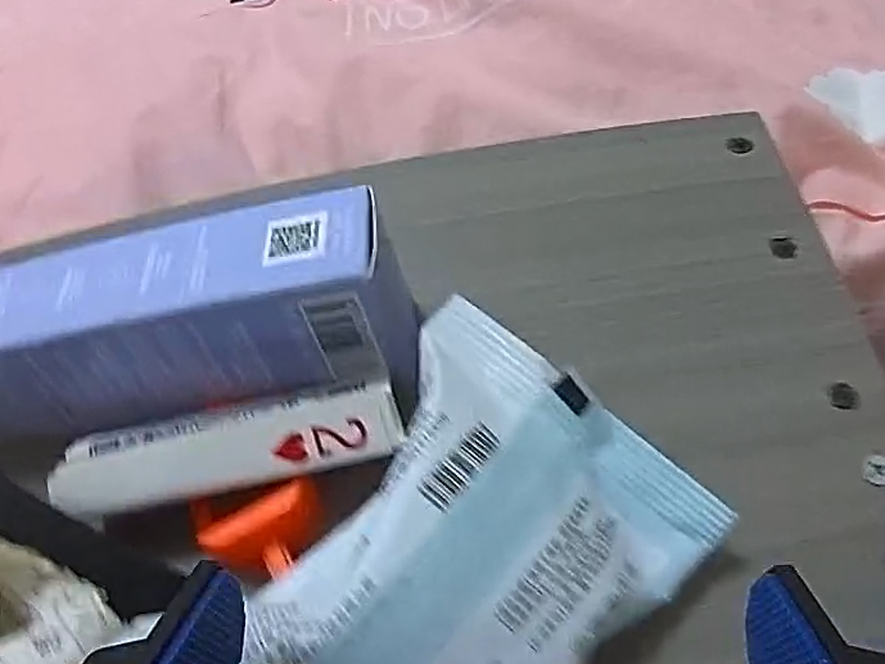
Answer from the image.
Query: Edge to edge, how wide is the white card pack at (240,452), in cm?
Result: 1.8
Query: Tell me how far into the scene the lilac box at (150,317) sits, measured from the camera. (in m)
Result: 0.172
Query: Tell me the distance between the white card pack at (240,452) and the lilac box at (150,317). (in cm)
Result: 3.9
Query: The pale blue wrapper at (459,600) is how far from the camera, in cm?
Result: 14.0
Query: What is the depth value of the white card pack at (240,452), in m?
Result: 0.169
